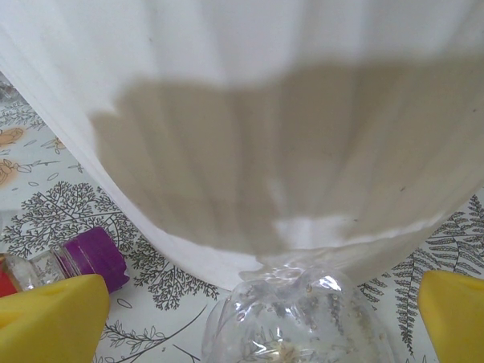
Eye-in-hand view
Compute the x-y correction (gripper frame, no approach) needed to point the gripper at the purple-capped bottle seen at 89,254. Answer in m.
Left by 0.076 meters / down by 0.021 meters
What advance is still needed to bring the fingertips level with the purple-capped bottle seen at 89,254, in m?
0.040 meters
